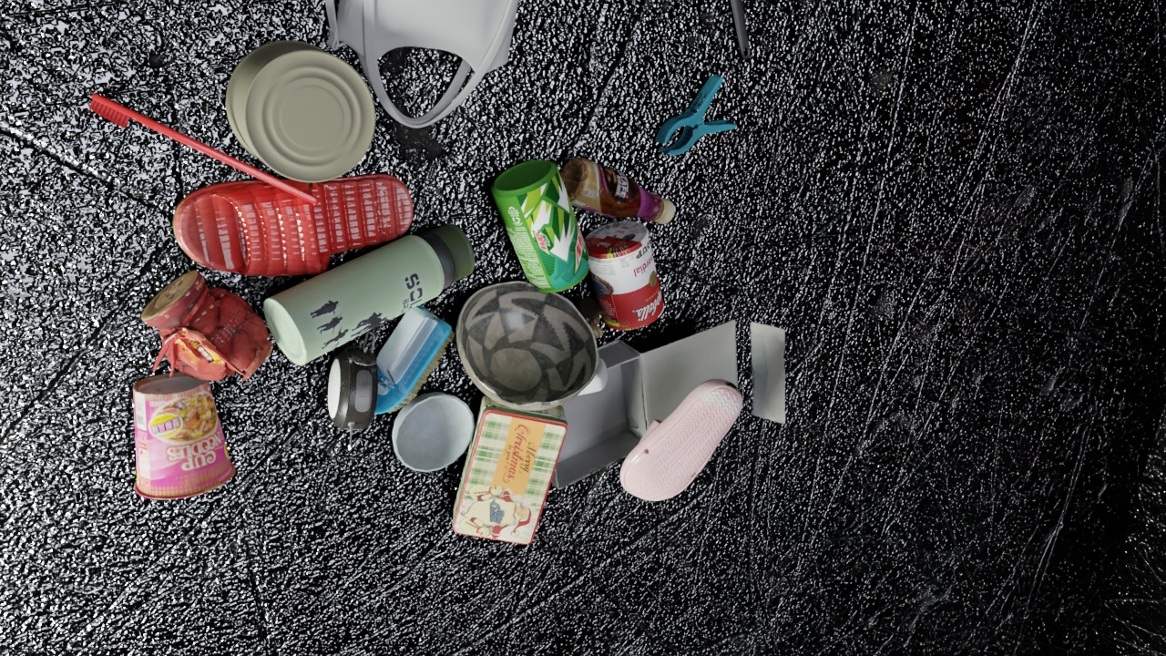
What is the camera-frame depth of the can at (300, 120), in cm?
81.8
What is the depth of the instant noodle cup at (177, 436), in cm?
86.5
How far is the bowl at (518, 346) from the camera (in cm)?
103.2
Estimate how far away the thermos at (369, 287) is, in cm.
90.7
